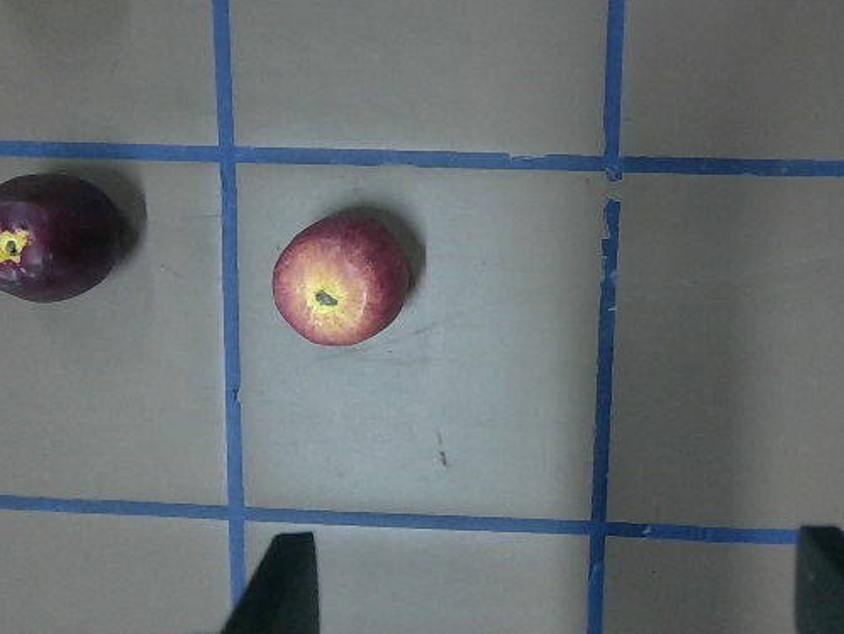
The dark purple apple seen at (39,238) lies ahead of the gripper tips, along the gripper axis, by 276 mm.
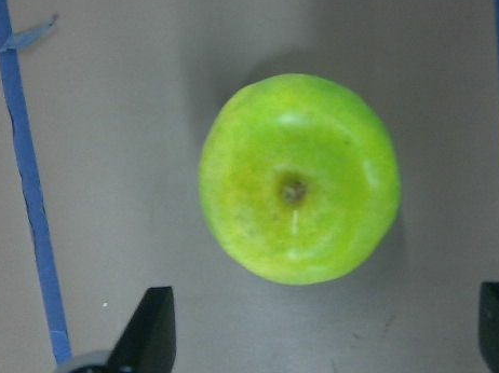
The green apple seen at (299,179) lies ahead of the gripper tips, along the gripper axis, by 19 mm.
